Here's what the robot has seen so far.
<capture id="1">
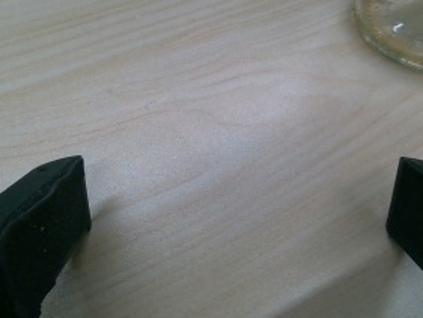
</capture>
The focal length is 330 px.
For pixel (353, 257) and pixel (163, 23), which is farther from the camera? Pixel (163, 23)
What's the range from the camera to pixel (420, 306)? 88 millimetres
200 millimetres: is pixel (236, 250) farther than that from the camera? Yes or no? No
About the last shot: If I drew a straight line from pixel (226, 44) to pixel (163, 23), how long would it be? 29 millimetres
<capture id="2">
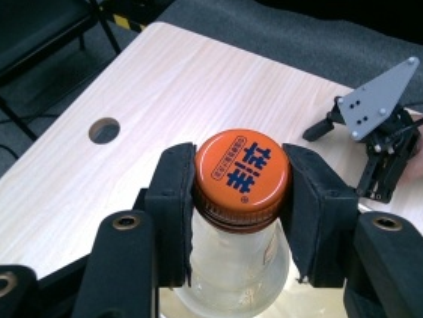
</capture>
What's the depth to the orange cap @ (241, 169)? 91 millimetres
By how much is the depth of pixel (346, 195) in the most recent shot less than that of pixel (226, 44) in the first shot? 54 millimetres
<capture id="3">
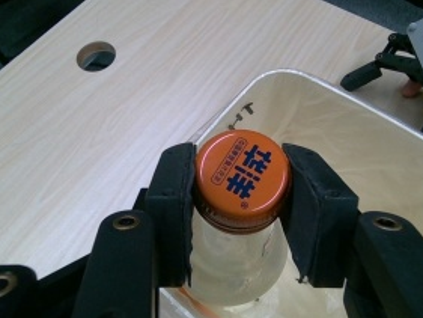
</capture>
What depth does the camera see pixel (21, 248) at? 309 millimetres
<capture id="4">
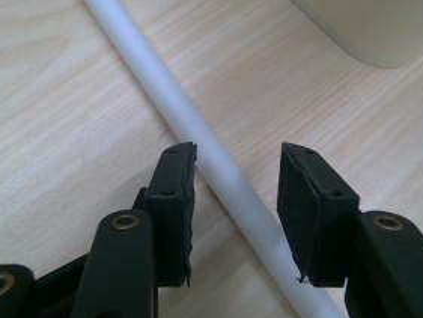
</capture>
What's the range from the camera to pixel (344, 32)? 143 millimetres
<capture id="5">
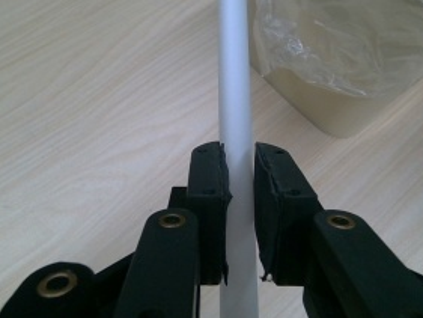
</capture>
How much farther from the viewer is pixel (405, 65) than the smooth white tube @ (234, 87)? 72 millimetres
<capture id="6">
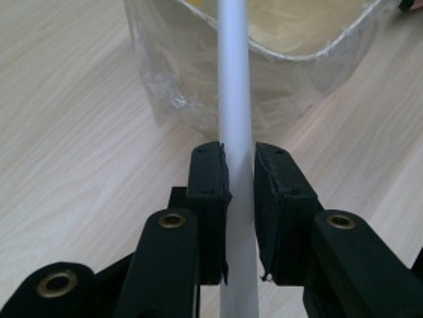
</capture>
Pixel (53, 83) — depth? 327 millimetres
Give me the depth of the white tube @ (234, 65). 115 millimetres
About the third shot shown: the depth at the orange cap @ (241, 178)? 91 millimetres
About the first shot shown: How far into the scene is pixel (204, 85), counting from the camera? 120 millimetres
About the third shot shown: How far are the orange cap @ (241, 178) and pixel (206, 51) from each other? 347 millimetres
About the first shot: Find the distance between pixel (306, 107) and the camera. 116 millimetres
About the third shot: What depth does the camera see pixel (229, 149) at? 95 millimetres
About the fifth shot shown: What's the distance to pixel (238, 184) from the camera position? 104 millimetres
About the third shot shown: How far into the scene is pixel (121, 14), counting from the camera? 437 millimetres
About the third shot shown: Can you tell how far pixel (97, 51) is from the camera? 413 millimetres
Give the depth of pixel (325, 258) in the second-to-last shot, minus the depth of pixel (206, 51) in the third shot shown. -341 millimetres
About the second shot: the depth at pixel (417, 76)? 1238 millimetres
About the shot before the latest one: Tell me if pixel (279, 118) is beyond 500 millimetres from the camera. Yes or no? No
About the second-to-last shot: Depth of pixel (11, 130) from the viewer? 279 millimetres
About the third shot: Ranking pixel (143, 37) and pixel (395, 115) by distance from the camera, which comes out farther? Pixel (143, 37)
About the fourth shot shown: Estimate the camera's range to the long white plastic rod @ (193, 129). 123 millimetres
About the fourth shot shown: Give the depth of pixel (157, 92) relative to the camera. 128 millimetres
